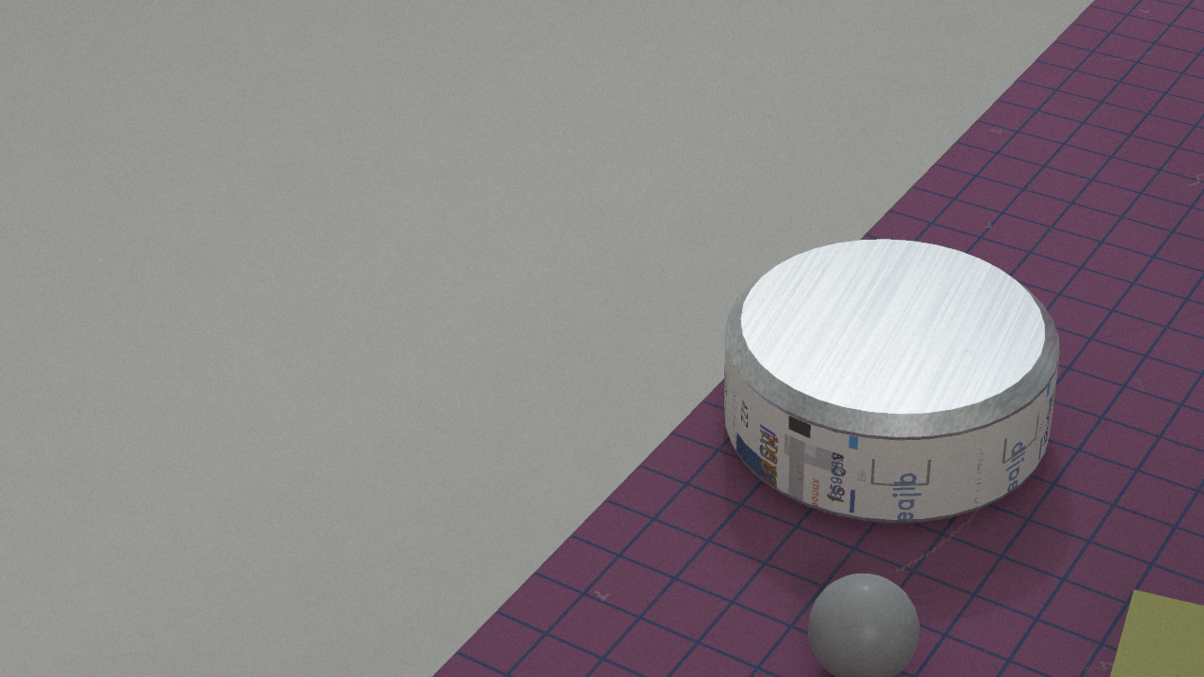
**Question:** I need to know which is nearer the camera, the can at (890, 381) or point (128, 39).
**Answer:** The can at (890, 381) is closest.

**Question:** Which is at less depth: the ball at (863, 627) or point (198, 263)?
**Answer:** The nearer one is the ball at (863, 627).

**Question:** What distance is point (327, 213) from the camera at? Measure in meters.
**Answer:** Around 1.87 m.

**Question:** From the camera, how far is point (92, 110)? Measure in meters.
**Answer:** 2.04 m or so.

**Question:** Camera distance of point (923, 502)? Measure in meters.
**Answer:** 0.50 m from the camera.

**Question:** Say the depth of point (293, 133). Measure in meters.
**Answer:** Somewhere near 1.99 m.

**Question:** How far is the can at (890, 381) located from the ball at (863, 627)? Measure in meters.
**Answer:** My estimate is 0.07 m.

